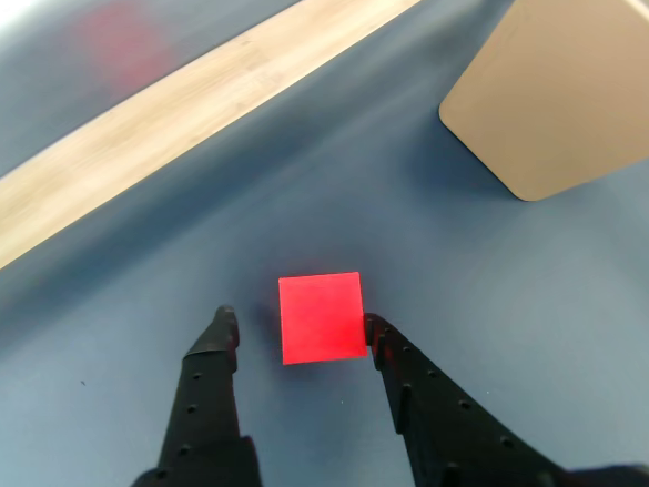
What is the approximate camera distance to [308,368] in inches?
6.89

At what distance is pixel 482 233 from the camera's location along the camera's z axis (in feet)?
0.670

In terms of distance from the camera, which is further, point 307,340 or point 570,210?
point 570,210

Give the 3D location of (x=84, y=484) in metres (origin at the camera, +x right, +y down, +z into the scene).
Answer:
(-0.095, 0.096, 0.152)

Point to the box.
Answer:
(568, 93)

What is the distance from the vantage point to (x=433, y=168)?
0.210 metres

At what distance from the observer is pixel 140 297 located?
0.173 metres

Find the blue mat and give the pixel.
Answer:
[502,291]

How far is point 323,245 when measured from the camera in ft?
0.624

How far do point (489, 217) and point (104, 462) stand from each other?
0.211m

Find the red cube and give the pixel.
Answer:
(321, 316)

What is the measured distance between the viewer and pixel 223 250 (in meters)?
0.183

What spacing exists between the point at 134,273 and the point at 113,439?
0.069 m

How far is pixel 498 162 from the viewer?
0.203m

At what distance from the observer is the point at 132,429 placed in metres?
0.159

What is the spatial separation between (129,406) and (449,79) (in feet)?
0.771

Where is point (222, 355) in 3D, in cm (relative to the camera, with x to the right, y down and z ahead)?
(-3.0, 3.3, 11.3)

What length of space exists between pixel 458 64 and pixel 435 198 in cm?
8.8
